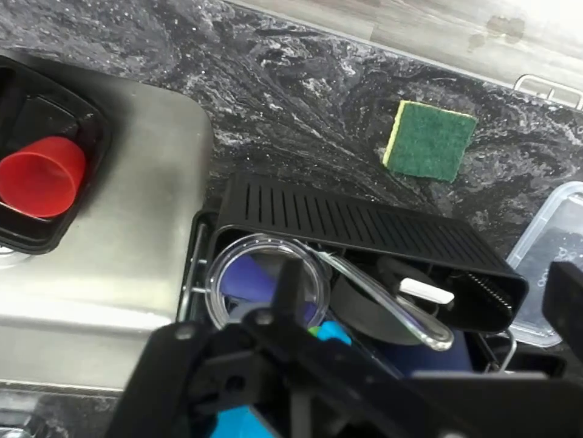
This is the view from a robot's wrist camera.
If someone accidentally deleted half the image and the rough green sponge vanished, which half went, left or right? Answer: right
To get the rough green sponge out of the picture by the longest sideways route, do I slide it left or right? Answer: left
